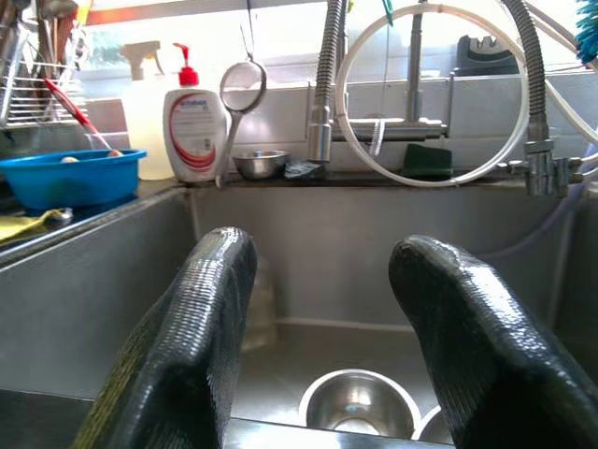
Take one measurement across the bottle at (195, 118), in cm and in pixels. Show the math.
True span ~ 15.8 cm
Edge pixels: (195, 71), (195, 181)
Span in pixels = 181 - 71 = 110 px
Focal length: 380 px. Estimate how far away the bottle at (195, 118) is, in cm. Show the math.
Distance = focal length * true span / span in pixels = 380 * 15.8 / 110 = 54.6 cm
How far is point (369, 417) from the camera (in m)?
0.422
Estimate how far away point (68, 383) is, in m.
0.346
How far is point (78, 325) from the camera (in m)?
0.359
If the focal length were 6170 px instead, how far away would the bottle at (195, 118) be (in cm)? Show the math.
Distance = focal length * true span / span in pixels = 6170 * 15.8 / 110 = 886.2 cm
